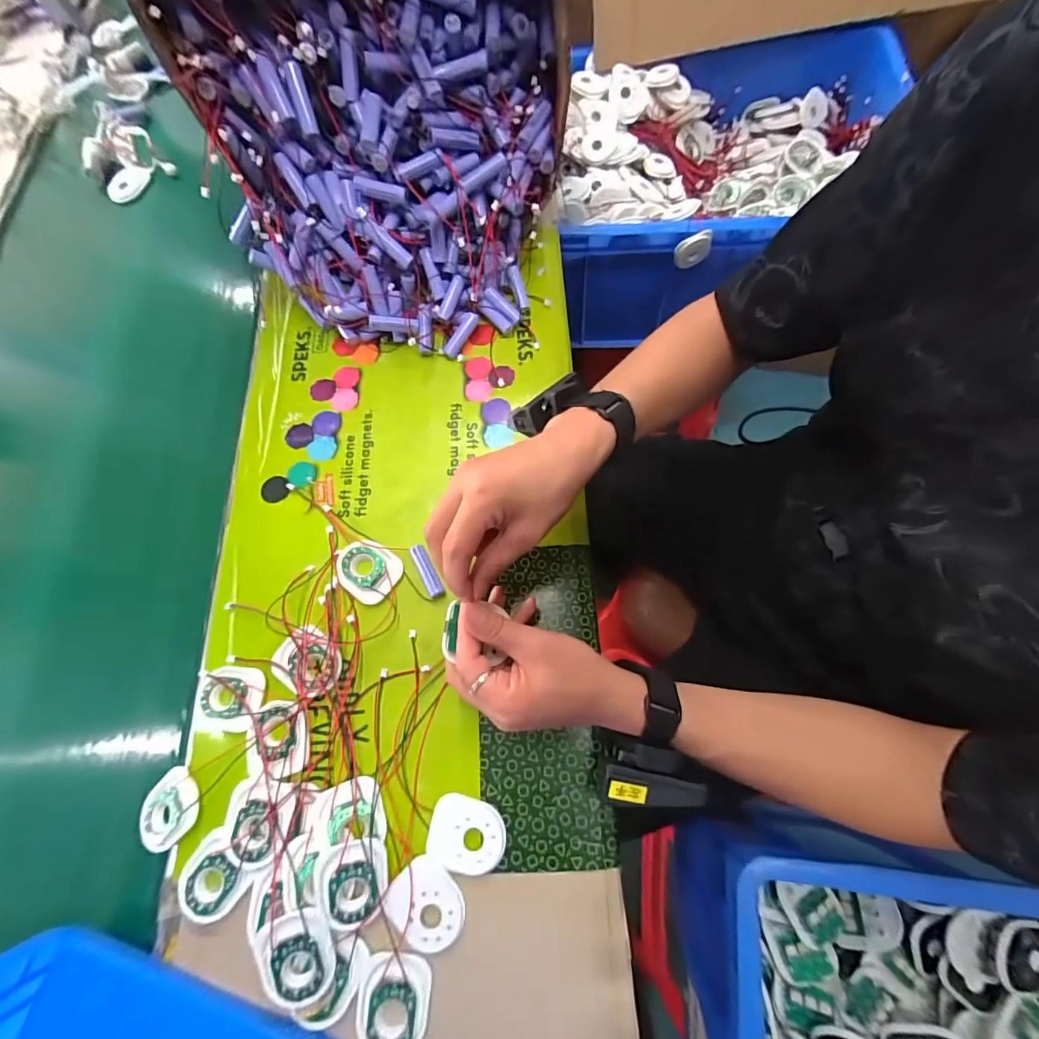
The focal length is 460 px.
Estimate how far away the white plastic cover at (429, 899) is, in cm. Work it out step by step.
Edges: (400, 873), (455, 941)
Real size: about 6.2 cm
Apparent size = sqrt((455 - 400)^2 + (941 - 873)^2) = 87 px
Distance = focal length * real size / apparent size = 460 * 6.2 / 87 = 32.8 cm
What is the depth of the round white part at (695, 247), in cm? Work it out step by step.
Edges: (673, 260), (713, 240)
Real size: about 5.9 cm
Apparent size = sqrt((713 - 673)^2 + (260 - 240)^2) = 45 px
Distance = focal length * real size / apparent size = 460 * 5.9 / 45 = 60.3 cm
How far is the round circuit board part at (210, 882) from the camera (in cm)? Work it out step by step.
Edges: (223, 828), (194, 923)
Real size: about 7.3 cm
Apparent size = sqrt((223 - 194)^2 + (923 - 828)^2) = 99 px
Distance = focal length * real size / apparent size = 460 * 7.3 / 99 = 33.9 cm
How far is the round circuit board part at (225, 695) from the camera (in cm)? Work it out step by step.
Edges: (195, 697), (264, 697)
Real size: about 5.7 cm
Apparent size = 264 - 195 = 69 px
Distance = focal length * real size / apparent size = 460 * 5.7 / 69 = 38.0 cm
